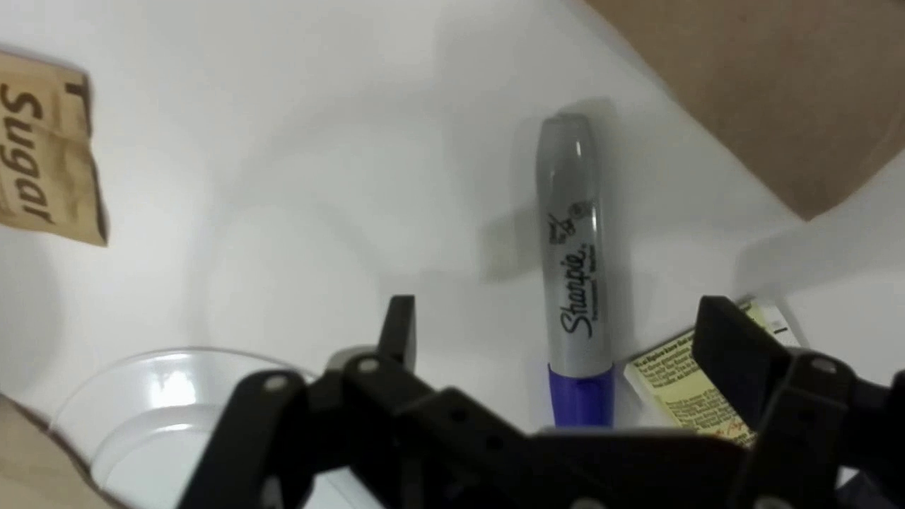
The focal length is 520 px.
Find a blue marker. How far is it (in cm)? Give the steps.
Pixel: (570, 218)
Edge pixels: (543, 272), (603, 269)
Size in the image = √((603 − 543)² + (272 − 269)²) = 60 px
Actual size ≈ 1.9 cm
Distance = focal length × actual size / size in the image = 520 × 1.9 / 60 = 16.5 cm
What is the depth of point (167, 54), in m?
0.16
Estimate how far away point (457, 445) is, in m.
0.08
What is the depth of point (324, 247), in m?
0.18
